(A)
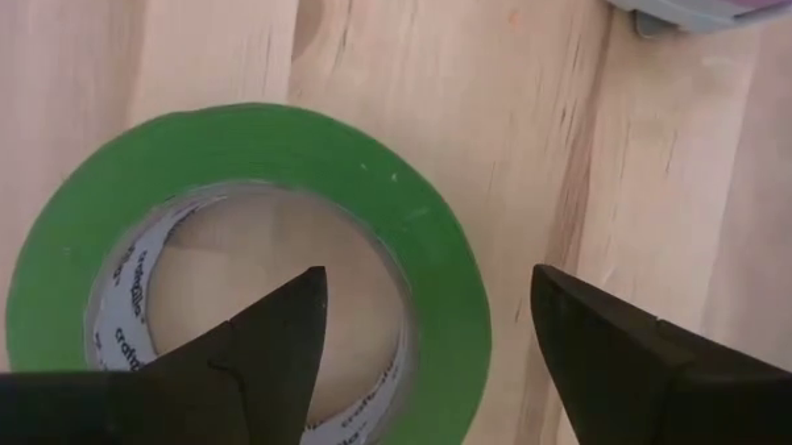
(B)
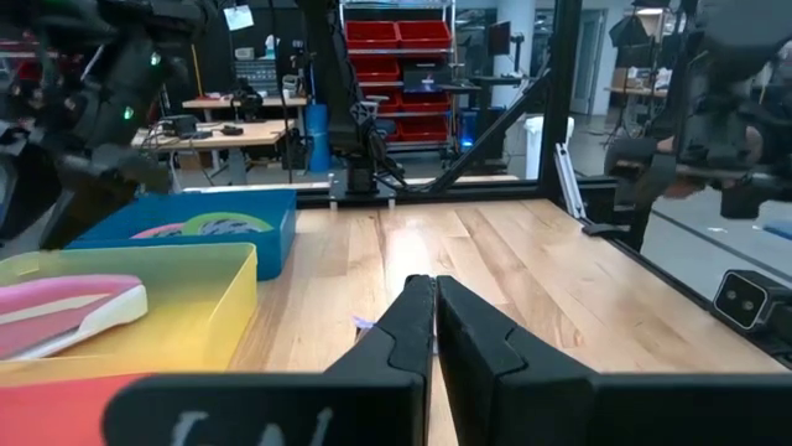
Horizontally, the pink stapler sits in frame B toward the left.
